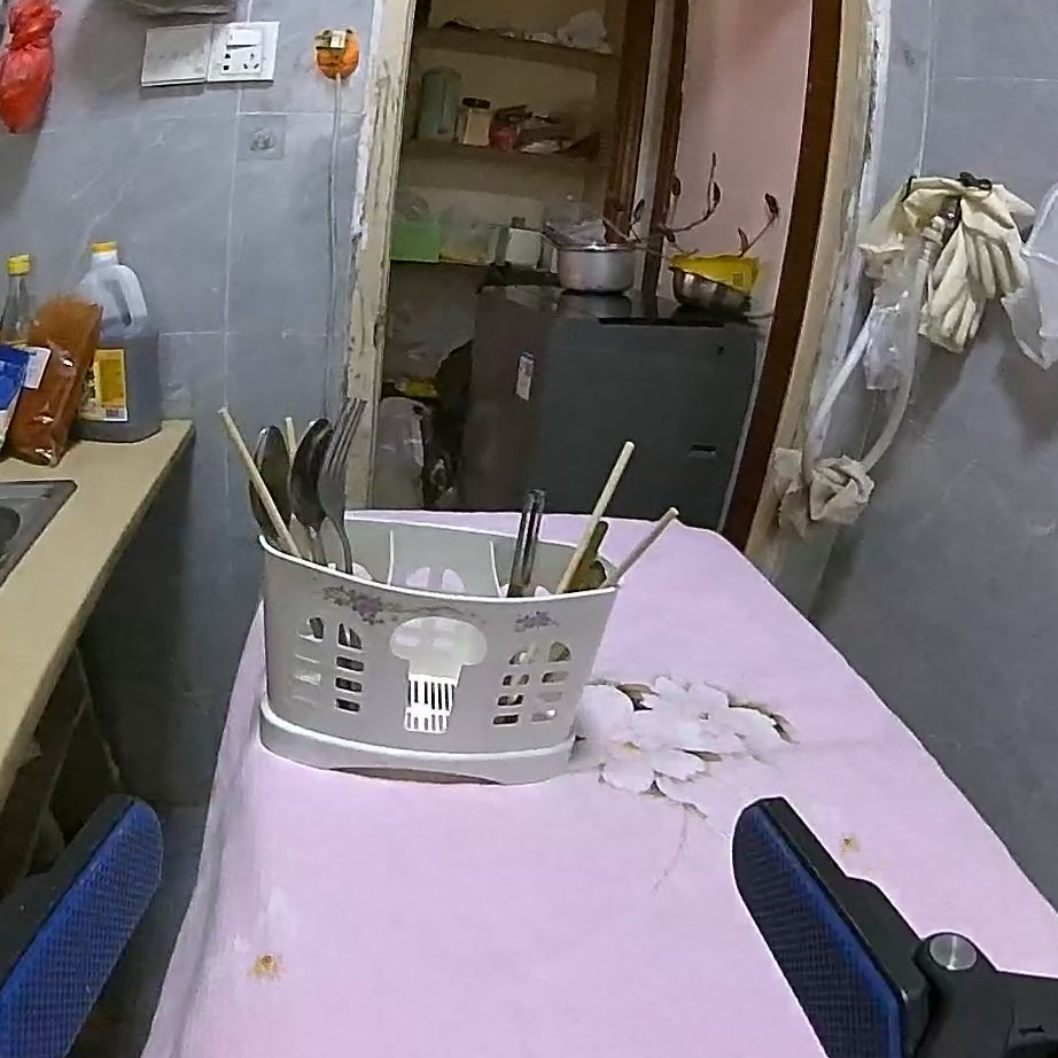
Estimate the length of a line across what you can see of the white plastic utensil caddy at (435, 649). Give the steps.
Actual size ≈ 17.6 cm
Edge pixels: (264, 635), (594, 662)
Size in the image = √((594 - 264)² + (662 - 635)²) = 331 px
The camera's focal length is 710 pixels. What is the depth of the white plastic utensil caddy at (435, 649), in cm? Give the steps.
Depth = focal length · actual size / size in the image = 710 · 17.6 / 331 = 37.8 cm
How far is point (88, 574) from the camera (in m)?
0.538
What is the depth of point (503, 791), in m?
0.396
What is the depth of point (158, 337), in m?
0.835
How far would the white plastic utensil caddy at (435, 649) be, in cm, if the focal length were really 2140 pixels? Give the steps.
Depth = focal length · actual size / size in the image = 2140 · 17.6 / 331 = 113.8 cm
